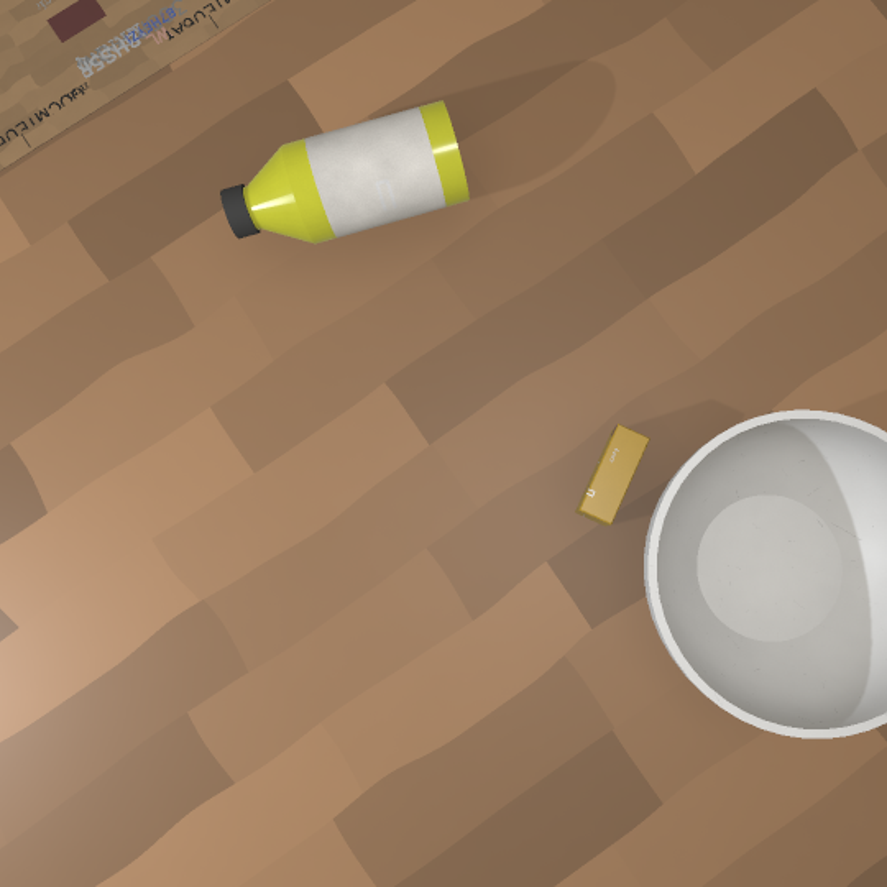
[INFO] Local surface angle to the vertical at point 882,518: 36°
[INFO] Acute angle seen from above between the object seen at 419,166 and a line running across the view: 16°
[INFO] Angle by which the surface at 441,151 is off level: 22°
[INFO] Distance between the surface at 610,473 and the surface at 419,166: 21.0 cm
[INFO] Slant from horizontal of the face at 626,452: 0°
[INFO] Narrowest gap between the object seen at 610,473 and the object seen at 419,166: 16.6 cm
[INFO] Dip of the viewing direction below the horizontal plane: 82°
